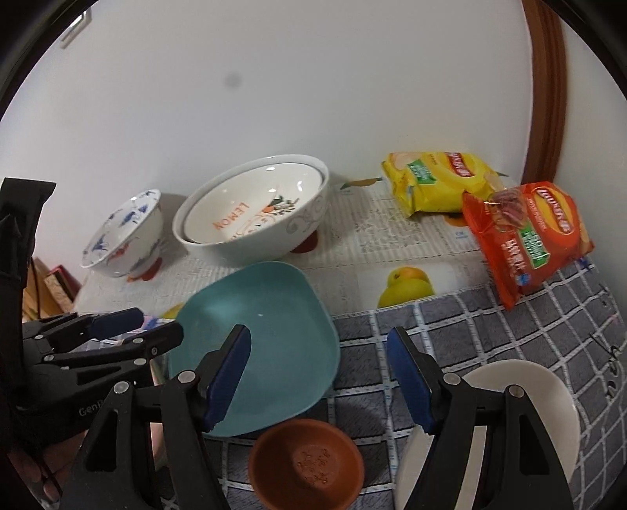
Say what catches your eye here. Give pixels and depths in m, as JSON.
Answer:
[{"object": "terracotta bowl", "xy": [308, 463], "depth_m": 0.127}, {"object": "nested lemon bowl", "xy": [255, 220], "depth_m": 0.315}, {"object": "tabletop", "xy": [451, 326], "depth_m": 0.177}]

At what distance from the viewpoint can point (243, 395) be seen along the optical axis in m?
0.171

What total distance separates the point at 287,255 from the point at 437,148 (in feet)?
1.014

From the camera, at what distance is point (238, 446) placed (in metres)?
0.142

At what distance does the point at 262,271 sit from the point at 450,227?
22.4cm

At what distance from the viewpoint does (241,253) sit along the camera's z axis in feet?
0.705

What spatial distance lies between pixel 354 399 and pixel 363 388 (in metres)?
0.010

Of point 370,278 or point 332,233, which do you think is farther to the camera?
point 332,233

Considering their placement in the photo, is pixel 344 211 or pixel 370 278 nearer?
pixel 370 278

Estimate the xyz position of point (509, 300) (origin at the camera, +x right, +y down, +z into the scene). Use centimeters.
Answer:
(16.7, 2.9, 16.2)

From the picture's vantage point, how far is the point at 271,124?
307 mm

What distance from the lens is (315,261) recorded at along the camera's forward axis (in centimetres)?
26.2

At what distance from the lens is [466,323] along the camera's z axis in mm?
175

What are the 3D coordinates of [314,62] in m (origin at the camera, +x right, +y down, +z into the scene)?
(-0.006, -0.281, 0.244)

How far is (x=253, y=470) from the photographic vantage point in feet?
0.354

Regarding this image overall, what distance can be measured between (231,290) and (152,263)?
0.209 metres

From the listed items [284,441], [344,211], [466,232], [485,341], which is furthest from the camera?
[344,211]

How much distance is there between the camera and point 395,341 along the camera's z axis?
10.5 cm
